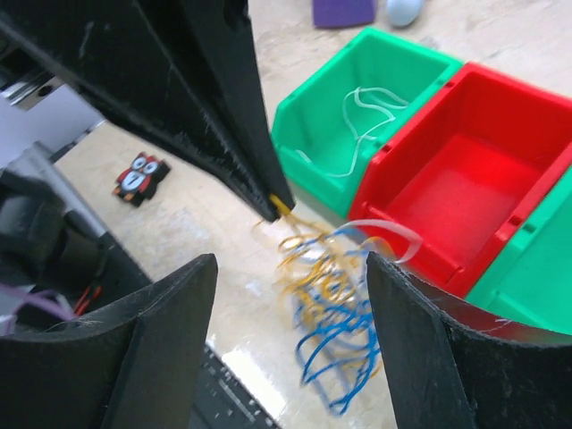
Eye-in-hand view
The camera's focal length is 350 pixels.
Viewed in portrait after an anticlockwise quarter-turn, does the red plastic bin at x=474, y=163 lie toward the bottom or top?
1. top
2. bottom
1. top
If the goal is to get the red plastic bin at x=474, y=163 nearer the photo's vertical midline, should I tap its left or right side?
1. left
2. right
2. right
